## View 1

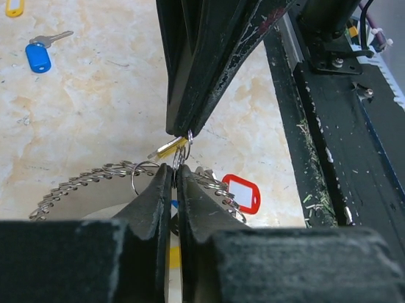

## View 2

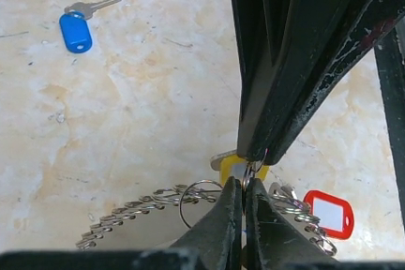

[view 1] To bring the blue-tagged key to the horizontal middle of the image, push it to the right.
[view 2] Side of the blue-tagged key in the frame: left.
